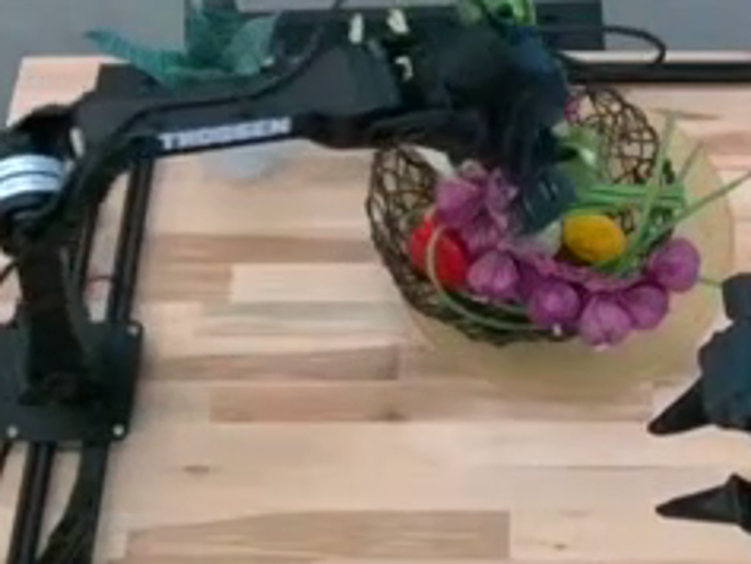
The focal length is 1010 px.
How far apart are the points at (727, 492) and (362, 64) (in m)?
0.401
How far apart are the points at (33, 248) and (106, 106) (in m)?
0.120
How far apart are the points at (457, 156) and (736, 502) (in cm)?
41.5
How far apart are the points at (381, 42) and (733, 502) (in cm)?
43.2
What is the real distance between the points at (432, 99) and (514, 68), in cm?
6.6
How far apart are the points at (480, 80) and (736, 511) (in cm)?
37.9
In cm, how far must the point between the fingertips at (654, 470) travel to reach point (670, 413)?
3.5
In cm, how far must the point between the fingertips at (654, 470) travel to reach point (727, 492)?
6.7
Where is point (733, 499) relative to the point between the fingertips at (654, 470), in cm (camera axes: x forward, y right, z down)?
-7.2, 3.1, -0.3
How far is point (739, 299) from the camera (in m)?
0.579
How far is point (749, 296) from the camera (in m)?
0.579
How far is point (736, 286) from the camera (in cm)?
58.5
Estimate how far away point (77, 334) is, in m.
0.899
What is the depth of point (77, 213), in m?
0.696
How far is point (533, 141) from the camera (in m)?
0.874
